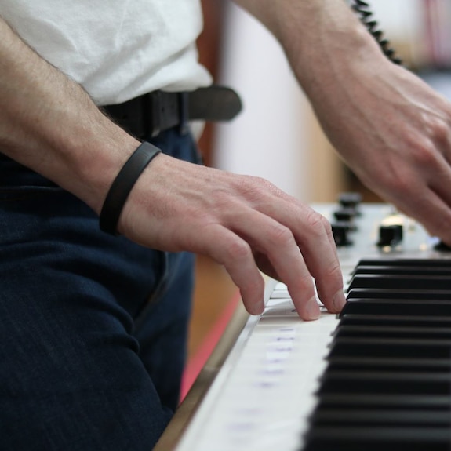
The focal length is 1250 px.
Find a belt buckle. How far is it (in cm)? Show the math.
Location: (153, 114)
Edges: (151, 137), (154, 91)
Apparent span = √((154 - 151)² + (137 - 91)²) = 46 px
Actual span ≈ 3.9 cm
Distance = focal length × actual span / apparent span = 1250 × 3.9 / 46 = 106.0 cm
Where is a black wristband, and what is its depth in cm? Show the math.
Location: (125, 186)
Edges: (102, 230), (148, 143)
Apparent span = √((148 - 102)² + (230 - 143)²) = 98 px
Actual span ≈ 6.8 cm
Distance = focal length × actual span / apparent span = 1250 × 6.8 / 98 = 86.7 cm
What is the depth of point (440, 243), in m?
1.067
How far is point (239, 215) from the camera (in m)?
0.842
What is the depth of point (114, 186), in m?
0.861
